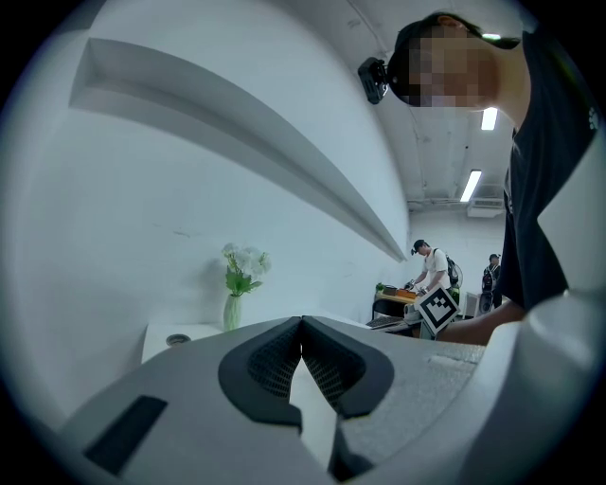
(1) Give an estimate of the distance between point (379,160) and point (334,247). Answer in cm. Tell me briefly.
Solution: Looks like 112.4cm.
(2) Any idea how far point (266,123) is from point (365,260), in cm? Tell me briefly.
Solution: Around 137.9cm.
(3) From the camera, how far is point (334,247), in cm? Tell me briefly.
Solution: Approximately 95.3cm.
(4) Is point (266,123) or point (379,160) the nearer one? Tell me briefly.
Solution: Looks like point (266,123).
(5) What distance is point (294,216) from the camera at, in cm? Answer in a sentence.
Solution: It's 68.3cm away.
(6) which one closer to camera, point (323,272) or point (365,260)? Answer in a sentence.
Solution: Point (323,272) is closer.
